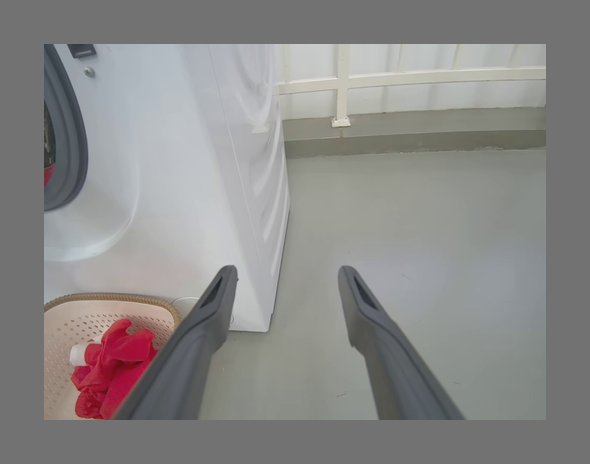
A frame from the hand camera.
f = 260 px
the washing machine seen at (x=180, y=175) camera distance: 26 cm
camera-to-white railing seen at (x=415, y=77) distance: 102 cm
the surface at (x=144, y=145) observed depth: 25 cm
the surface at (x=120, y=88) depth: 23 cm
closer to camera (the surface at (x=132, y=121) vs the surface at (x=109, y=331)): The surface at (x=132, y=121)
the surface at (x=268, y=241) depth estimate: 49 cm
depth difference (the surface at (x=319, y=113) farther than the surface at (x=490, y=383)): 78 cm
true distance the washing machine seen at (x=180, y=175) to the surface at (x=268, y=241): 25 cm
